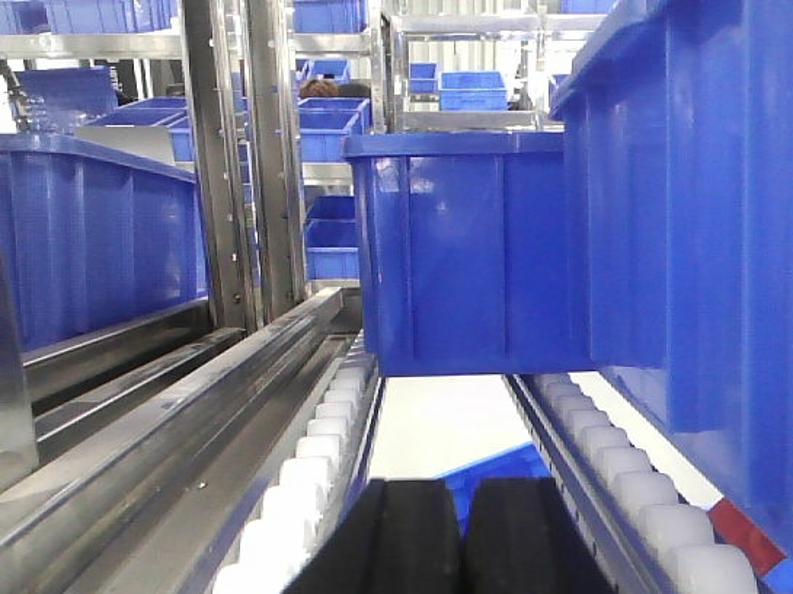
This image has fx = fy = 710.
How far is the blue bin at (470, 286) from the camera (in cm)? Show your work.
True span ≈ 18.1 cm
Endpoints: (459, 133), (477, 371)
Span in pixels = √((477 − 459)² + (371 − 133)²) = 239 px
Distance = focal length × true span ÷ span in pixels = 710 × 18.1 ÷ 239 = 53.8 cm
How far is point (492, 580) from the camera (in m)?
0.08
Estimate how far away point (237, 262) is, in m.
0.89
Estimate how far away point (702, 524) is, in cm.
30.3
